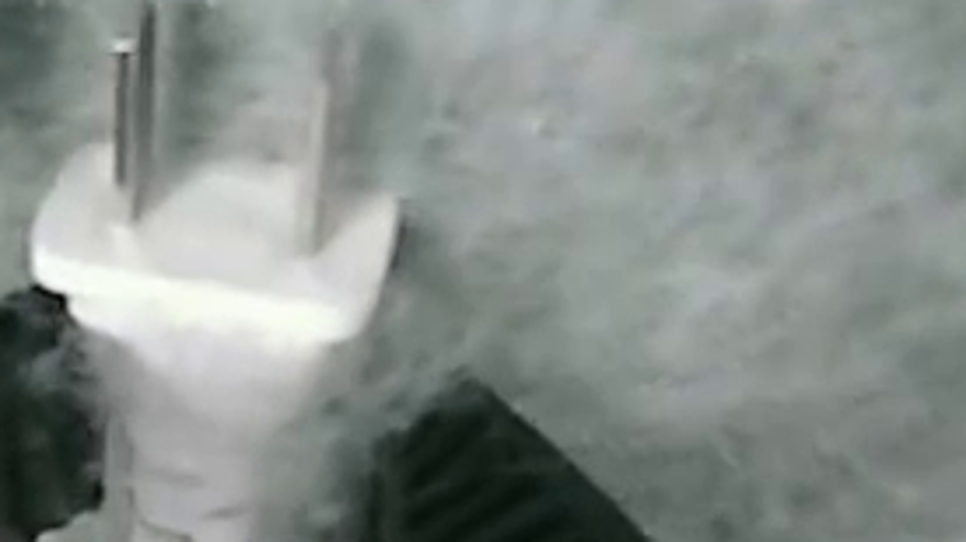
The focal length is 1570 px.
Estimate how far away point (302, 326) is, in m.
0.103
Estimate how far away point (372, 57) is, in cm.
10.4
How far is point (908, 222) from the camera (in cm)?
10.4
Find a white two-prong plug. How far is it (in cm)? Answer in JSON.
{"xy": [218, 277], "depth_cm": 10.4}
